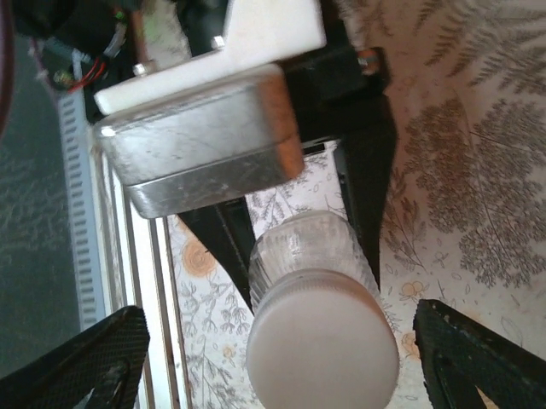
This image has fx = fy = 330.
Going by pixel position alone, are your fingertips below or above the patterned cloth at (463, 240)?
In the photo, the fingertips are below the patterned cloth at (463, 240).
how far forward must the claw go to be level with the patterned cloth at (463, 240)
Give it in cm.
The patterned cloth at (463, 240): 14.9 centimeters.
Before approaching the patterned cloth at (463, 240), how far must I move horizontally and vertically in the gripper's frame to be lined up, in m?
The gripper should go 0.146 meters to the right and 0.068 meters down.
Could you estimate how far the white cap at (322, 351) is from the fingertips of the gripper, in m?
I'd put it at 0.018 meters.
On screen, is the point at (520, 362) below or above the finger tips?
In the picture, the point at (520, 362) is below the finger tips.
